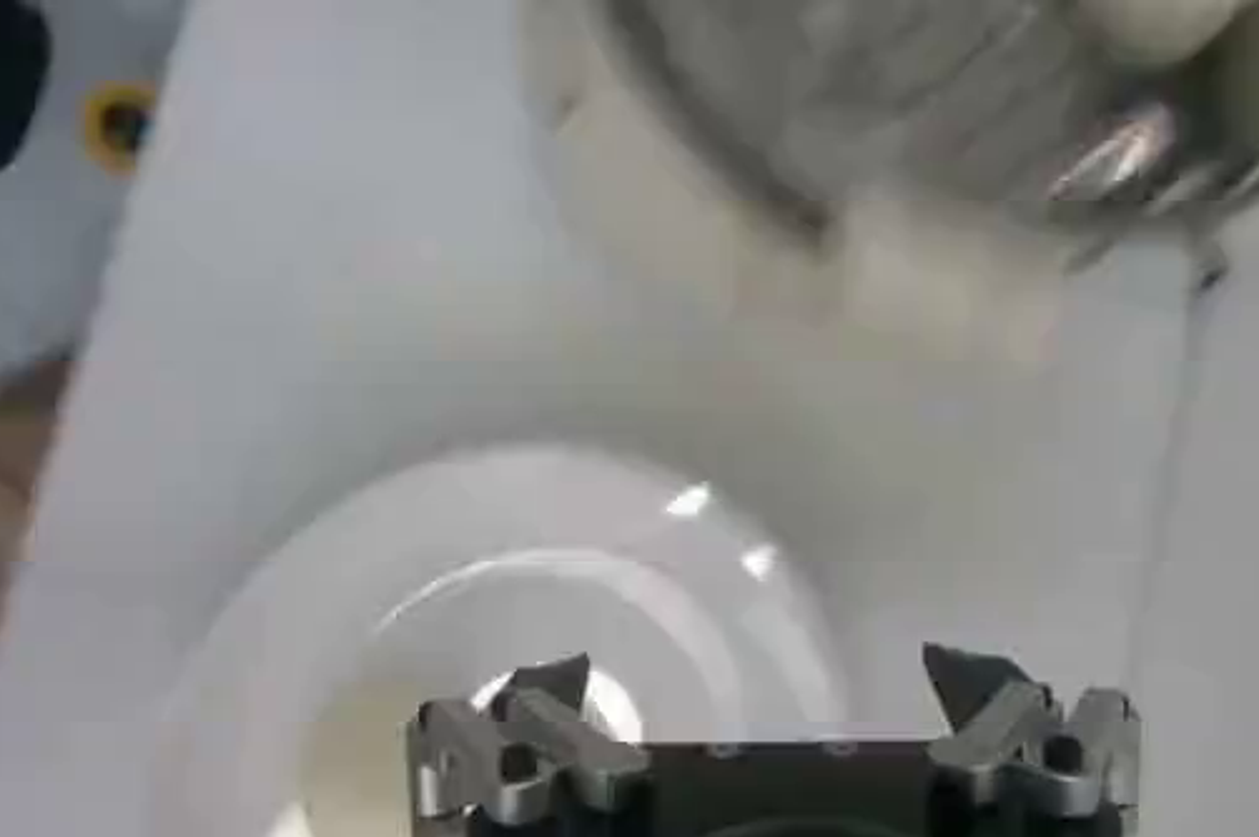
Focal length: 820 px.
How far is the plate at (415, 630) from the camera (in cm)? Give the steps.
Physical size: about 27.8 cm
Opposite edges: (169, 816), (758, 529)
Size in pixels = sqrt((758 - 169)^2 + (816 - 529)^2) = 655 px
Distance = focal length * physical size / size in pixels = 820 * 27.8 / 655 = 34.8 cm
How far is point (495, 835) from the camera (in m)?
0.117
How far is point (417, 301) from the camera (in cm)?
37.9
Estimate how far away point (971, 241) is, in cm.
24.3
